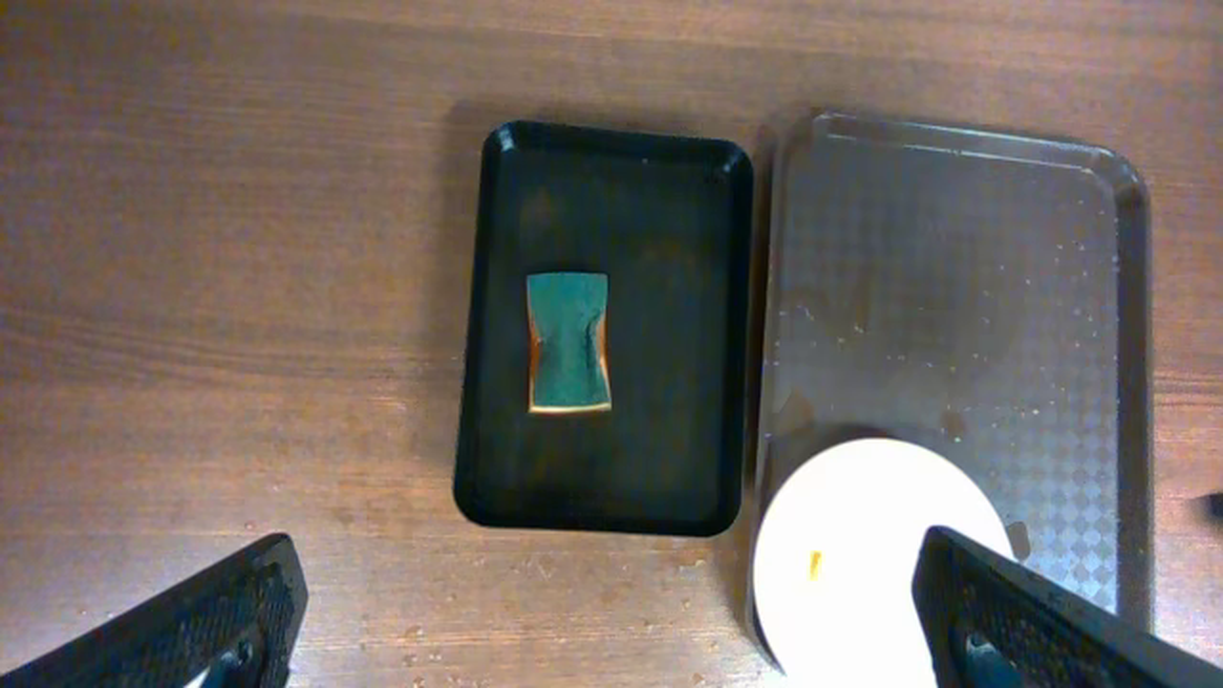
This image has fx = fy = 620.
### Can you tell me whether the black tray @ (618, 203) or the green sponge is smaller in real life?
green sponge

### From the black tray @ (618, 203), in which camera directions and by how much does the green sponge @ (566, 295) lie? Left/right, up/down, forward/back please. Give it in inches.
left: 1.4, down: 2.8, back: 1.5

